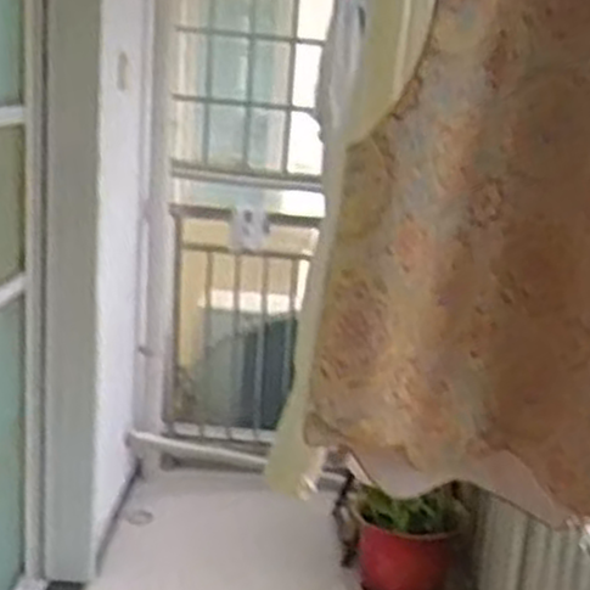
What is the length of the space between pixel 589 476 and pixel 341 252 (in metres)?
0.263

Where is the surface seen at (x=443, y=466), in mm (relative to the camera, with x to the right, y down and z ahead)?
(119, 137, 763)

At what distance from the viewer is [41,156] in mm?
2846

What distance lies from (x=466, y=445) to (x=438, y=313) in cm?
12.6

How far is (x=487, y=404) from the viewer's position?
76.3 centimetres

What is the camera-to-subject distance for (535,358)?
0.727 metres

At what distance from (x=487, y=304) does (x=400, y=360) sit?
11.2 cm

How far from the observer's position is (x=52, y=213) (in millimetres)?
2889

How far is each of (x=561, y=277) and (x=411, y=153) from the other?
0.152 meters

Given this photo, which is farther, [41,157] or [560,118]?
[41,157]

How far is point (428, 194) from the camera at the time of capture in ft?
2.168

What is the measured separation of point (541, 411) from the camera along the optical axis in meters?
0.738

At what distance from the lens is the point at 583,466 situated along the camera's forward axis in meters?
0.727

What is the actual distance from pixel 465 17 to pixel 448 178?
108mm

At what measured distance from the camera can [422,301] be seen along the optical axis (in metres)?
0.681

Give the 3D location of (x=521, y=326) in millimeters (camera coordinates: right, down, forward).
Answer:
(174, 24, 732)

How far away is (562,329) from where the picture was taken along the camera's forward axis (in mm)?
707

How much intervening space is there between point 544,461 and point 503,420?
0.150 ft

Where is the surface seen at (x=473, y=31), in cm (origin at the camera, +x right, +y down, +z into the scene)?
(12.2, -17.9, 65.8)
